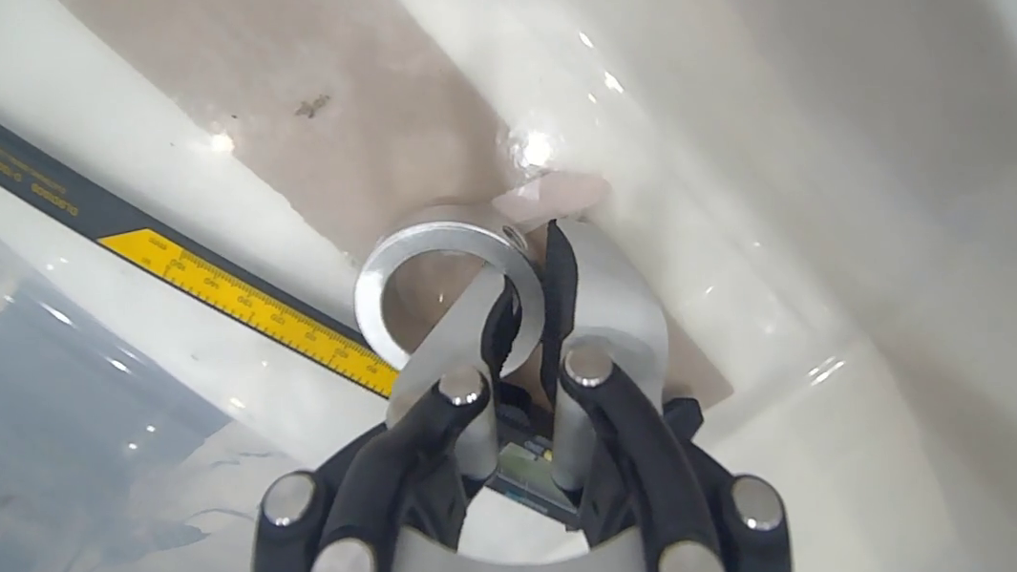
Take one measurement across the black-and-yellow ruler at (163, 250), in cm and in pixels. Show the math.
Physical span ~ 1.3 cm
Edge pixels: (150, 273), (175, 231)
Span in pixels = sqrt((175 - 150)**2 + (273 - 231)**2) = 49 px
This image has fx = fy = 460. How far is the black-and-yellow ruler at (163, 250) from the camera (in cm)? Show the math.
Distance from the camera = focal length * physical span / span in pixels = 460 * 1.3 / 49 = 12.2 cm
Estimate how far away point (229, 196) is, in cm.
11.4
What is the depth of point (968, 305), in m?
0.13
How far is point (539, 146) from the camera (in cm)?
10.8
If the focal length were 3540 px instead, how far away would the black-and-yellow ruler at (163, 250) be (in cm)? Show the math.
Distance from the camera = focal length * physical span / span in pixels = 3540 * 1.3 / 49 = 93.9 cm
